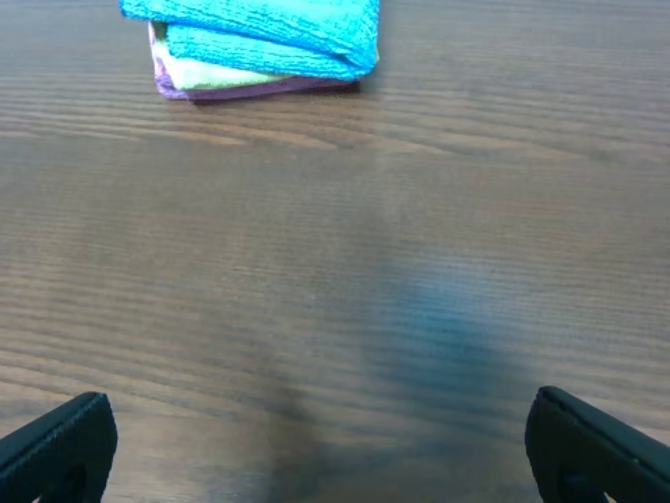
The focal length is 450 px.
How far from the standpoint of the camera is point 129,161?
294mm

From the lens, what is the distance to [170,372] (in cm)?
20.8

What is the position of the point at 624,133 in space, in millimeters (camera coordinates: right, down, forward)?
(190, -78, 307)

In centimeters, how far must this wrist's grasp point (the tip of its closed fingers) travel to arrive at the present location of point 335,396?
11.2

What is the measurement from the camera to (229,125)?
1.032 ft

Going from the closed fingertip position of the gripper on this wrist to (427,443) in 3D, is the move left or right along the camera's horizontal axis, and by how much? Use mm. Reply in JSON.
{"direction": "right", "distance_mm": 45}

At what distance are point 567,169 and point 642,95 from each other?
0.348ft

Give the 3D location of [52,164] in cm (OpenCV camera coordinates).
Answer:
(-19.0, -5.9, 29.3)

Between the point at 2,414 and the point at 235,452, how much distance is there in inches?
4.32

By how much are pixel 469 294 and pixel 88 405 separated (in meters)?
0.19

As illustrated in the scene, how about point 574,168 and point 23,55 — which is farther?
point 23,55

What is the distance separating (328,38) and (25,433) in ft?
0.87

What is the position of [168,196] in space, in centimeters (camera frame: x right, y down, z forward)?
(-10.3, -3.4, 27.4)

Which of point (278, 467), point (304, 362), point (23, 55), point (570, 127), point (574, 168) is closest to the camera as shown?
point (278, 467)

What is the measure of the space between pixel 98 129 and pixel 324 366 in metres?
0.24

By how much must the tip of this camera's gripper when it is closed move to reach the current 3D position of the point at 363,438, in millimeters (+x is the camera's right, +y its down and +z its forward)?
(18, 45, 97)

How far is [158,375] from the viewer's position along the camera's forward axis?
0.21 m

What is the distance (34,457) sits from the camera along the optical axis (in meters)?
0.07

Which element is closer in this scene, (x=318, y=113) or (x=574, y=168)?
(x=574, y=168)

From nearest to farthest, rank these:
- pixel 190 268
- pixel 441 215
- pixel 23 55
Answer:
pixel 190 268 < pixel 441 215 < pixel 23 55

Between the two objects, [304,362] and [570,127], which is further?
[570,127]

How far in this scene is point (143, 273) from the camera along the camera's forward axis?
24.1cm

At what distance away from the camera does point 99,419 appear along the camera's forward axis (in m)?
0.09

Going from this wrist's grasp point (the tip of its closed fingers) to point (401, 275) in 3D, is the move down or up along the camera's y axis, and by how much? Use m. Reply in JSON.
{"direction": "up", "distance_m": 0.021}

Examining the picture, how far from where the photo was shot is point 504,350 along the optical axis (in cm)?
21.6

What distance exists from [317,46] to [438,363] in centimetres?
20.2

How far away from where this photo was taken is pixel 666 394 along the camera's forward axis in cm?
20.4
